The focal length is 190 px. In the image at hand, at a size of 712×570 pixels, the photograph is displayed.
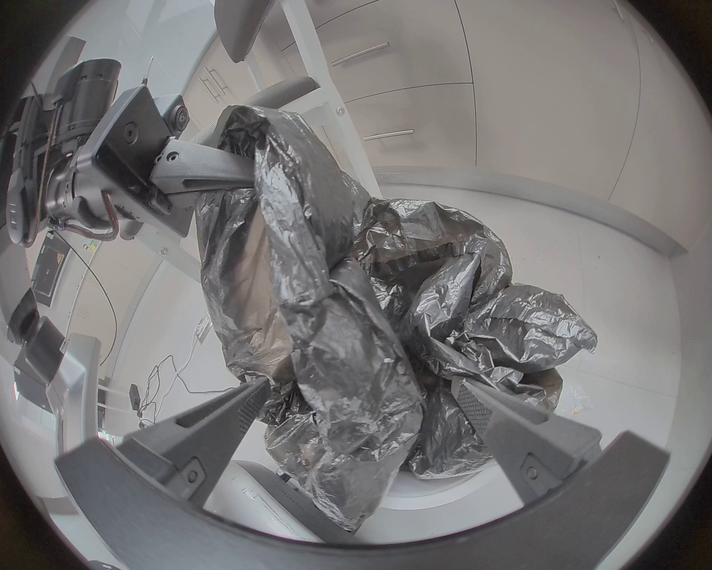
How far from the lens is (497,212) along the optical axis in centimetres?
45.3

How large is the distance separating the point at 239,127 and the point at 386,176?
68.7 cm

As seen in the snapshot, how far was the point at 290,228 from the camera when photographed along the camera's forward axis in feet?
0.224

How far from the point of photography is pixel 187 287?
94.6cm

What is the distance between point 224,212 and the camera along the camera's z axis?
9.0cm

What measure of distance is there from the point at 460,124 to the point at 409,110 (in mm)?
128

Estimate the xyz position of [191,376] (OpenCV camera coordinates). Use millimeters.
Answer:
(-671, 373, 588)

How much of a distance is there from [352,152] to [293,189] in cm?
31.7

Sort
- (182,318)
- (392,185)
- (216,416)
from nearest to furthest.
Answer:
(216,416) → (392,185) → (182,318)

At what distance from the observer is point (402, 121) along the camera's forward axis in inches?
15.57

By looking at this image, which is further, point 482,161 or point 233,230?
point 482,161

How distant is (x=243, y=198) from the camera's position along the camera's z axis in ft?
0.293

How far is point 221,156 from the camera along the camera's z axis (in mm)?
78

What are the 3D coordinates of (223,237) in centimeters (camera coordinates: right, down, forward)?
(-7.2, -2.6, 9.1)

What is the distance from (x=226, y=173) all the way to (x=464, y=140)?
528 mm

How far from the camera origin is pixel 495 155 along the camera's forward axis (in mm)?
349

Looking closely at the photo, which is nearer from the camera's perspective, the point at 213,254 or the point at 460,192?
the point at 213,254

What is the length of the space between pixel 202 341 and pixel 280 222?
88.0cm

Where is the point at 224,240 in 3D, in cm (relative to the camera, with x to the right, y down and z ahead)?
(-7.1, -2.4, 9.1)

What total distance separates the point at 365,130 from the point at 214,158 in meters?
0.555

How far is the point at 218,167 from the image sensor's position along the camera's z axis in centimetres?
7.6

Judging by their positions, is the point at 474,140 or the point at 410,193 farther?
the point at 410,193

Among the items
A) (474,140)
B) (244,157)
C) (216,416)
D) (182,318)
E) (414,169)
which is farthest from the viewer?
(182,318)
